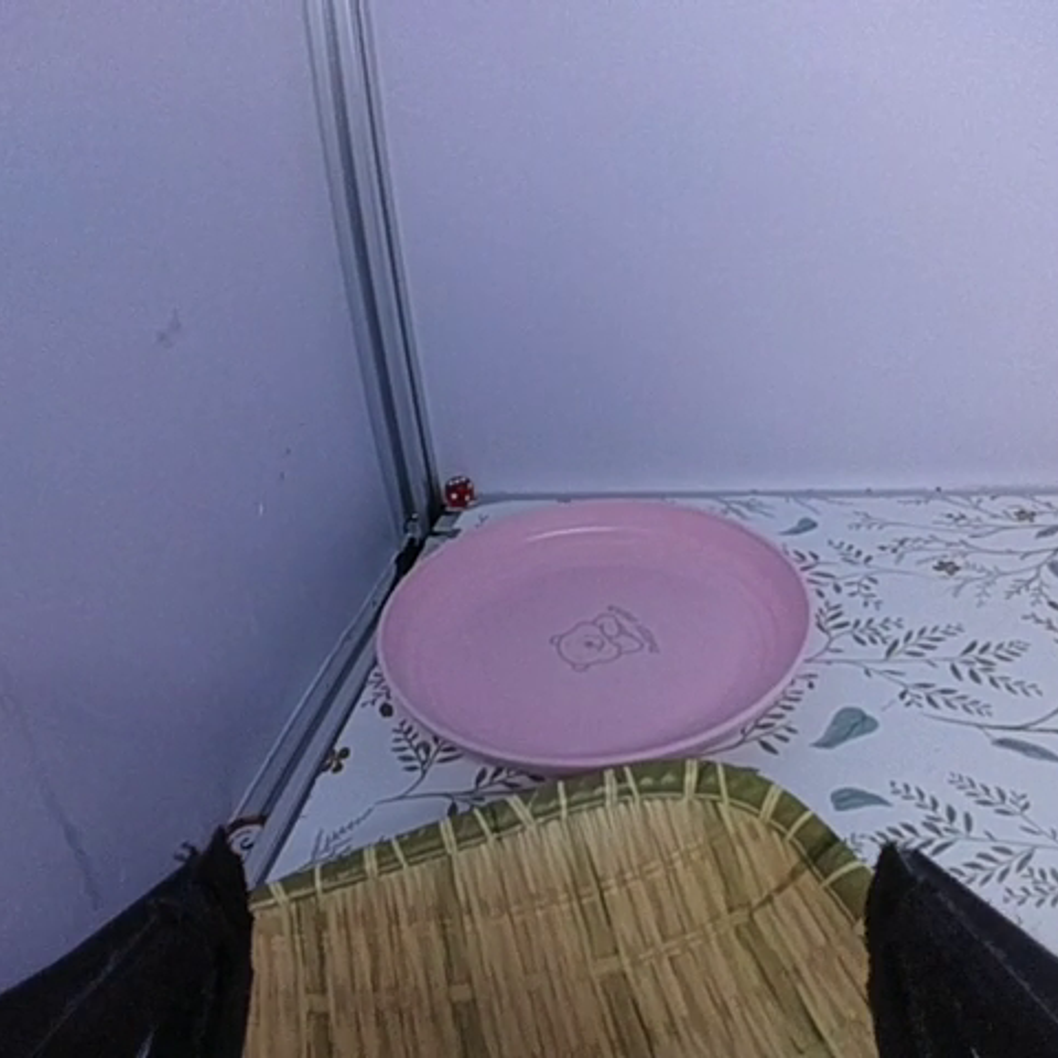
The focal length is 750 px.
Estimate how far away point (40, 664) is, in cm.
22.1
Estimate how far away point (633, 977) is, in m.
0.197
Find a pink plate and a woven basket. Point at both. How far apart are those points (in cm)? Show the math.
Pink plate: at (598, 633), depth ≈ 35.5 cm
Woven basket: at (657, 909), depth ≈ 21.4 cm
Difference in the image plane ≈ 6.9 cm
Depth difference = 35.5 - 21.4 = 14.1 cm
Distance = √(difference in the image plane² + depth difference²) = √(6.9² + 14.1²) = 15.7 cm
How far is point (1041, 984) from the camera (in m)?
0.055
